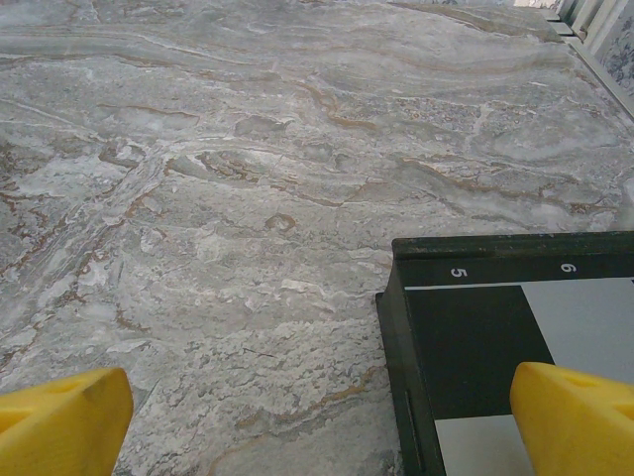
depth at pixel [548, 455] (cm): 8.2
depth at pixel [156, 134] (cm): 23.1
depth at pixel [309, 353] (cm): 15.4
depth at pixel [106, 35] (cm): 29.9
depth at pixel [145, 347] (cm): 15.3
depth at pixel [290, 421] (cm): 13.9
